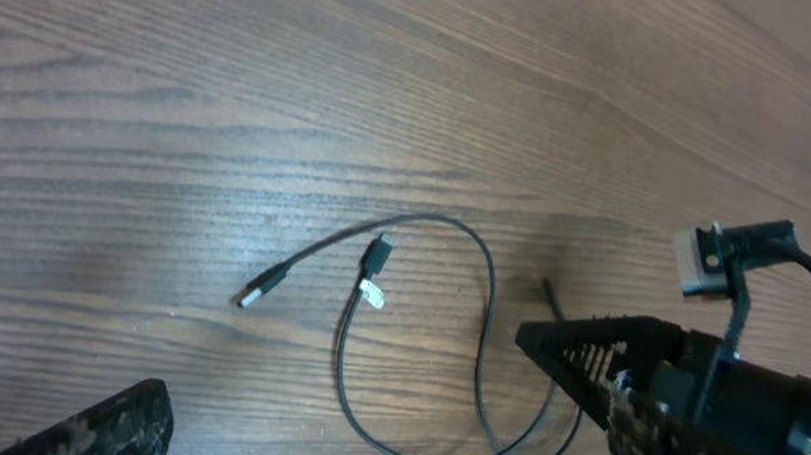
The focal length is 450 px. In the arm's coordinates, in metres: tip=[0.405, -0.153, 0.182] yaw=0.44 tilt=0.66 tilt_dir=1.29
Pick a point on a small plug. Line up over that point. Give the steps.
Small plug: pixel (274, 275)
Where the gripper would land: (249, 311)
Error right in the image ≈ 0.013 m
Error up in the image ≈ 0.020 m
Image right, in the arm's axes = (cos(yaw), sin(yaw)) = (cos(0.44), sin(0.44)) = (0.905, 0.426)
Image up, in the arm's axes = (-sin(yaw), cos(yaw)) = (-0.426, 0.905)
Move = error right × image right + error up × image up = 0.013 × (0.905, 0.426) + 0.020 × (-0.426, 0.905) = (0.003, 0.024) m
Goal = tip + move = (0.405, -0.153) + (0.003, 0.024) = (0.408, -0.129) m
Length of the move = √(0.003² + 0.024²) = 0.024 m
Lined up before the move (within 0.02 m)? 0.024 ≥ 0.02, so no
